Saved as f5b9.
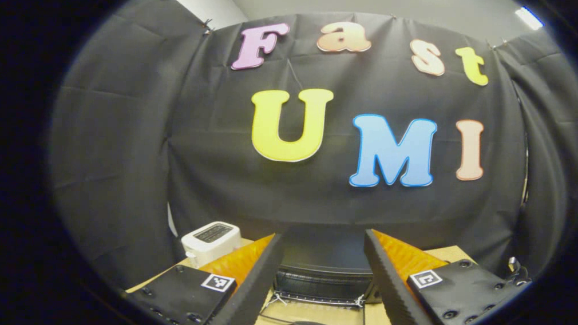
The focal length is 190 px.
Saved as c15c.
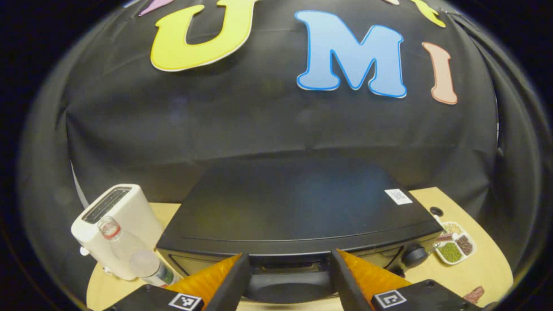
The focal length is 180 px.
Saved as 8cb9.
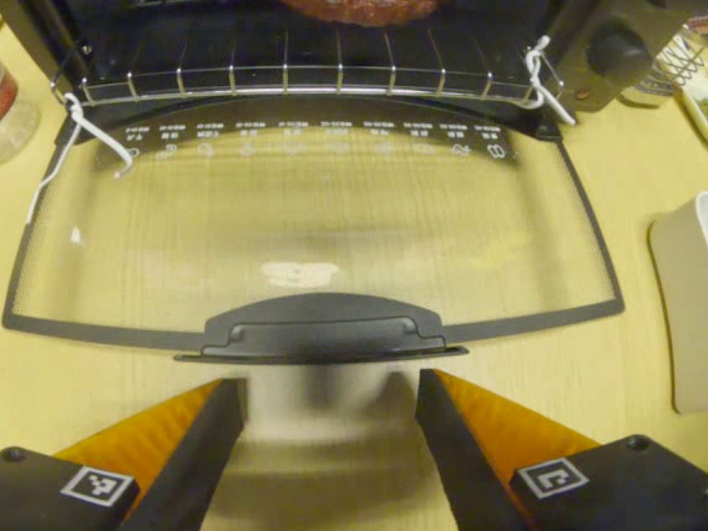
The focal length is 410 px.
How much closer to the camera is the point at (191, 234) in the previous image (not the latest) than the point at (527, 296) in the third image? 2.8cm.
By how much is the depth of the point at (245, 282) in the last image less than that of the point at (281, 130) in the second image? 28.7cm.
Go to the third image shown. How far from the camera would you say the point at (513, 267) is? 19.4cm.
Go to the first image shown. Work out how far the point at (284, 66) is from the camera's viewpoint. 72.3cm.
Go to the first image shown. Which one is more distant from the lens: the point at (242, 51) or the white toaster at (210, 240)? The point at (242, 51).
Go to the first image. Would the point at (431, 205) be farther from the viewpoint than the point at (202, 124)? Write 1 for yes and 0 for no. 0
